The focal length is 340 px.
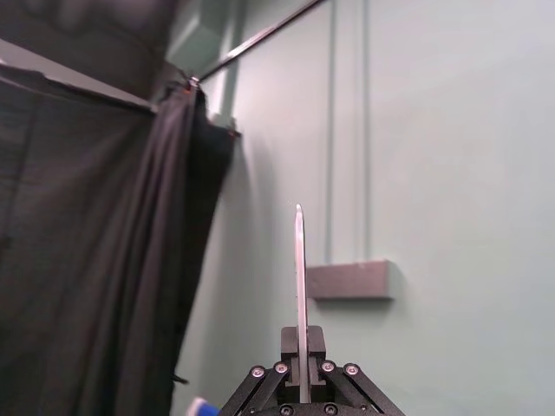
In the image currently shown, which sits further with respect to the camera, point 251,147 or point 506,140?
point 251,147

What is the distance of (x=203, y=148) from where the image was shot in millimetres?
1400

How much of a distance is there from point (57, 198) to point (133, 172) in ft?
0.882

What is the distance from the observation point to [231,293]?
1.275 meters

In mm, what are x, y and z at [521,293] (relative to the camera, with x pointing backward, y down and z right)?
(-604, 143, 430)

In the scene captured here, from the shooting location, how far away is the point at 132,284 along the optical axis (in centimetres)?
100.7

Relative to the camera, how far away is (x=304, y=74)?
1269 mm

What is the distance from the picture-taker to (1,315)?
38.94 inches

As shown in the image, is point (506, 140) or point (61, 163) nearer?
point (506, 140)

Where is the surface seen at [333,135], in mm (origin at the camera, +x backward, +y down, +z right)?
(-1073, -245, 165)

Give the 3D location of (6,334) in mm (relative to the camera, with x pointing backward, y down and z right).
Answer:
(-986, 352, -799)

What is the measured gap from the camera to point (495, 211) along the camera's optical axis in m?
0.668

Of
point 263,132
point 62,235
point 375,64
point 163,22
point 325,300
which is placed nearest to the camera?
point 325,300

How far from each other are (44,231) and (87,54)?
211.8cm

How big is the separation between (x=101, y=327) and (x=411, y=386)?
0.856m

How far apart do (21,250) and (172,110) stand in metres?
0.664

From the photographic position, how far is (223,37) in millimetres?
2065

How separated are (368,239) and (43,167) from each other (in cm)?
107.1

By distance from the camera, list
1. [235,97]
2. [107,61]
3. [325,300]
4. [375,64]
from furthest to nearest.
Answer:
[107,61]
[235,97]
[375,64]
[325,300]

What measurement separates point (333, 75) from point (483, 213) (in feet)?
2.256

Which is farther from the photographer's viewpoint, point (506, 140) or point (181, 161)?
point (181, 161)

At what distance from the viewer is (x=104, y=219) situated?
119.2 centimetres

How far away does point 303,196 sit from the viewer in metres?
1.112
